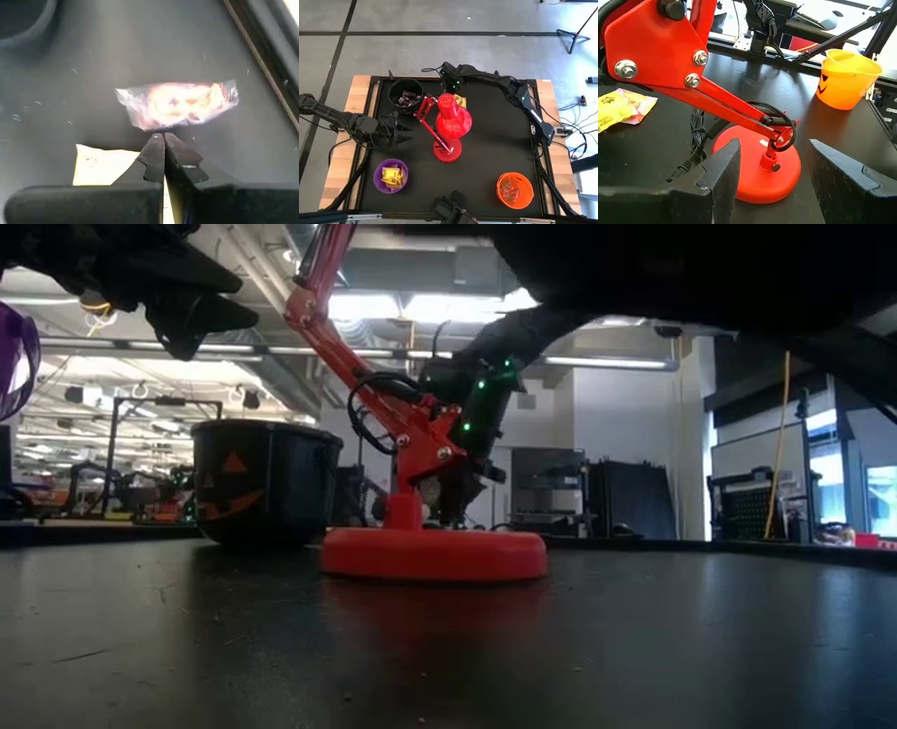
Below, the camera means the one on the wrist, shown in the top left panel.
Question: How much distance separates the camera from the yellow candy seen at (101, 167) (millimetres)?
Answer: 131 millimetres.

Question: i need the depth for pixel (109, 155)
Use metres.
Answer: 0.13 metres.

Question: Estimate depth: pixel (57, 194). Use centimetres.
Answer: 3 centimetres.

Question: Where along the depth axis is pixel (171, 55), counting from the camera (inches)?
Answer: 6 inches.

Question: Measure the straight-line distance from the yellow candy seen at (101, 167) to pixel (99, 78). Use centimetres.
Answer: 6 centimetres.

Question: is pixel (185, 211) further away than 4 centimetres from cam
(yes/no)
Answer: Yes.

